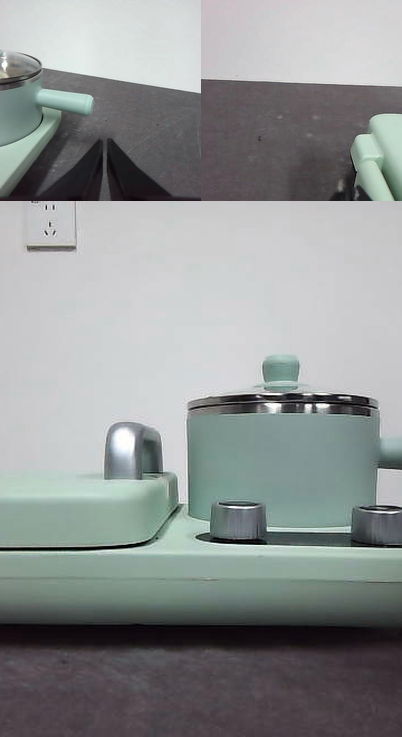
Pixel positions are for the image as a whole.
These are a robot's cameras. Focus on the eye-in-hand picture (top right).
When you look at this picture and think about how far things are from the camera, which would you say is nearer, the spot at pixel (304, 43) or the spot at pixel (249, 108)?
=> spot at pixel (249, 108)
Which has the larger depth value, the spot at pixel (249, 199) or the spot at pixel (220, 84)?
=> spot at pixel (220, 84)
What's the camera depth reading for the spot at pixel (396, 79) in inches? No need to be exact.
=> 29
